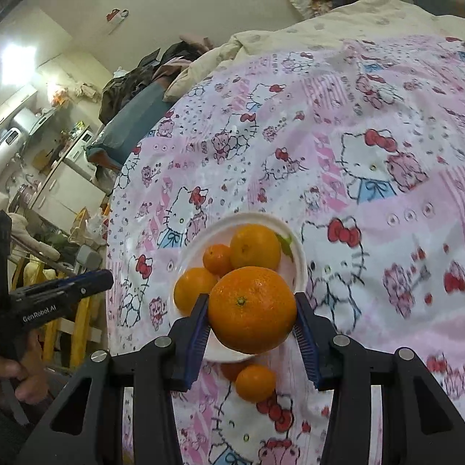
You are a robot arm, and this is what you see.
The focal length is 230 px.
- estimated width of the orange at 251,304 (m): 0.04
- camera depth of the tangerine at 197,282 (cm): 26
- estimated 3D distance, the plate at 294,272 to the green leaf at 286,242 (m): 0.04
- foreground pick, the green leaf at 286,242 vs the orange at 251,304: orange
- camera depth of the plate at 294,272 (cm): 25
